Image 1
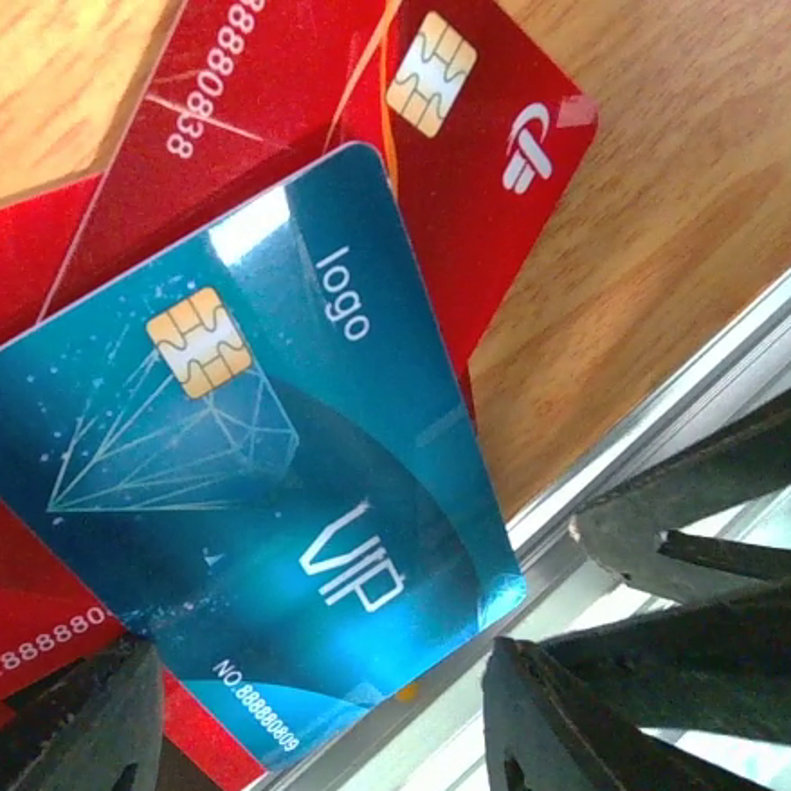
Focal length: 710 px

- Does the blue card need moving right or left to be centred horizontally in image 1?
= right
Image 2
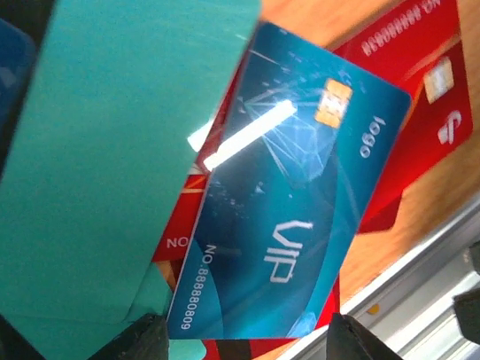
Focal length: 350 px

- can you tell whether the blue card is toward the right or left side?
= right
